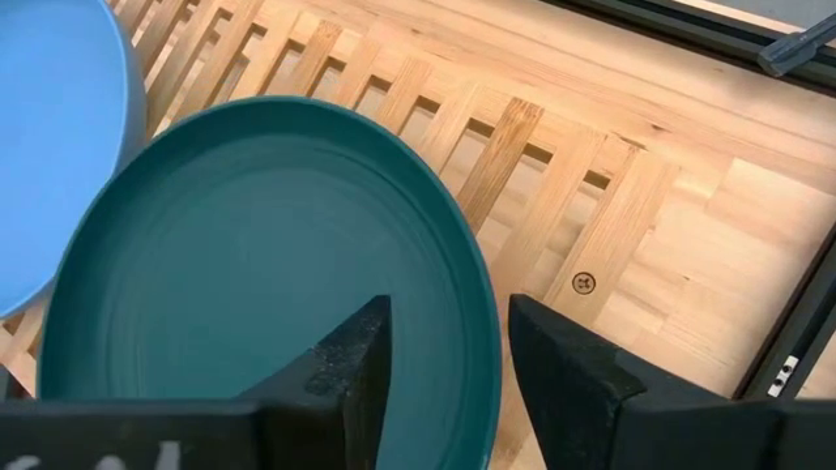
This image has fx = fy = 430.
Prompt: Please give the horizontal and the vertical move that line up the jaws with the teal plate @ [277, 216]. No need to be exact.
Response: Left: 69 mm, up: 1 mm.

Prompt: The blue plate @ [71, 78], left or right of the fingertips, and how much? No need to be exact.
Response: Left: 199 mm.

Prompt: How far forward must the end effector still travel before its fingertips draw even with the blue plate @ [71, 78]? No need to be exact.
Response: 152 mm.

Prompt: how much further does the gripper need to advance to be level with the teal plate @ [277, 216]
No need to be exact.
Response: 76 mm.

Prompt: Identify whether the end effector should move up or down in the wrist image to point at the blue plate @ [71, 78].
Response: Up.

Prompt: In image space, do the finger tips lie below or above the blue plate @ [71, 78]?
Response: Below.

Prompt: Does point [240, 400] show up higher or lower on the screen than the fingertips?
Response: Lower.

